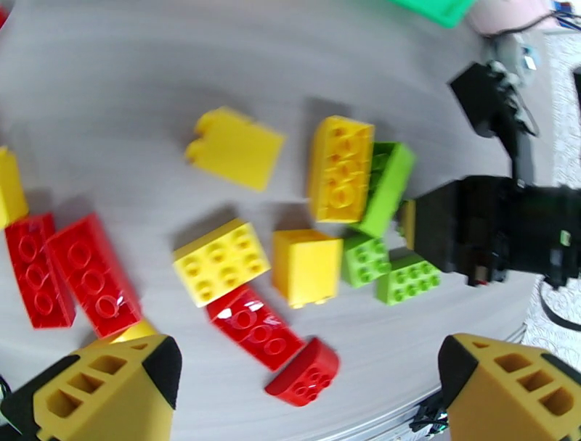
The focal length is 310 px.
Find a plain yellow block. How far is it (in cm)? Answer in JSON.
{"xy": [306, 267], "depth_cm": 17.7}
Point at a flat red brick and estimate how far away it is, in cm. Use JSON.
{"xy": [254, 326], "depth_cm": 17.9}
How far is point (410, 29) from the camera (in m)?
0.230
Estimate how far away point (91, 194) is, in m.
0.141
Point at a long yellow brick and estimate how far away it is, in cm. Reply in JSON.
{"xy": [340, 167], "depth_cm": 19.5}
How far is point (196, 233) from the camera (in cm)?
17.5
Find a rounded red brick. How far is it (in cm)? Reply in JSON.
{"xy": [306, 372], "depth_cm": 20.5}
